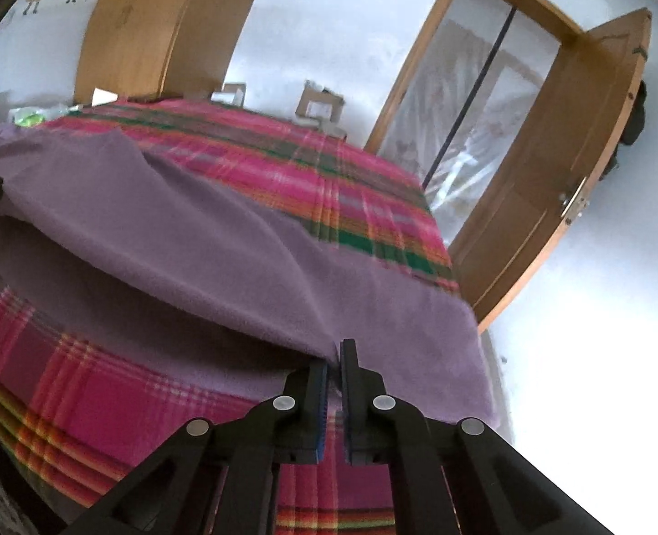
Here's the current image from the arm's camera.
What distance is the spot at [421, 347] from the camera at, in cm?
18.2 centimeters.
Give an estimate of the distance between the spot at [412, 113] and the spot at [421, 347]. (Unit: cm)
175.2 centimeters.
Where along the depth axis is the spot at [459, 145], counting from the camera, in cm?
157.9 centimeters.
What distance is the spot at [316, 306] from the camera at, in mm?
172 millimeters.
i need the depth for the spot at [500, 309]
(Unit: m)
0.946 meters.
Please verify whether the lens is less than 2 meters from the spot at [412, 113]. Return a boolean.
True
